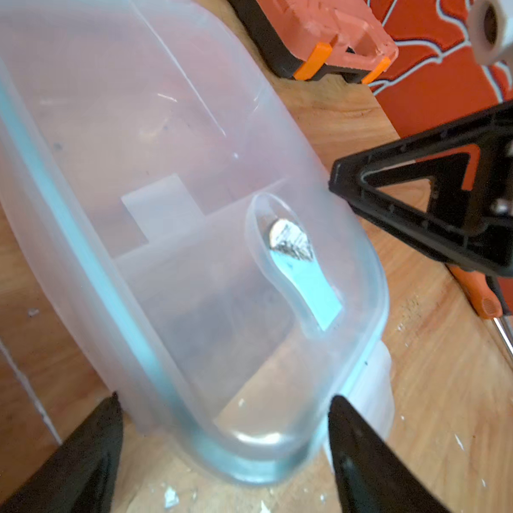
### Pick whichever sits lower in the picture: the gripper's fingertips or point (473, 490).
Point (473, 490) is lower in the picture.

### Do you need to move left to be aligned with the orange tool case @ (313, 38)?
No

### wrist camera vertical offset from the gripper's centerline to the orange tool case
Just 13.3 cm up.

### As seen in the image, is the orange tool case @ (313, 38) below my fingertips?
No.

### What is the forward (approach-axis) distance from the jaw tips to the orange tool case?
28.0 cm from the fingertips.

